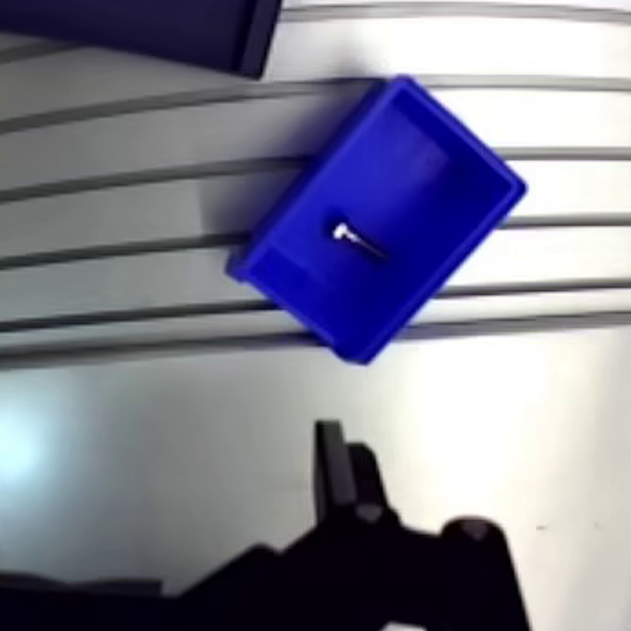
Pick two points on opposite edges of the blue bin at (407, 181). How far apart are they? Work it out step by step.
Real size: about 10.3 cm
Edges: (312, 168), (444, 281)
Size in pixels = sqrt((444 - 312)^2 + (281 - 168)^2) = 174 px
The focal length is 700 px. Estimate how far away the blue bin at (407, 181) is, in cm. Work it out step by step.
Distance from the camera = focal length * real size / size in pixels = 700 * 10.3 / 174 = 41.4 cm
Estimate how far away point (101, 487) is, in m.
0.558
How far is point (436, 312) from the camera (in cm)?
50.2
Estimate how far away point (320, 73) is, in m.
0.428
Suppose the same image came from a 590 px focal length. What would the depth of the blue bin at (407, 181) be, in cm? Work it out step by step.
Distance from the camera = focal length * real size / size in pixels = 590 * 10.3 / 174 = 34.9 cm
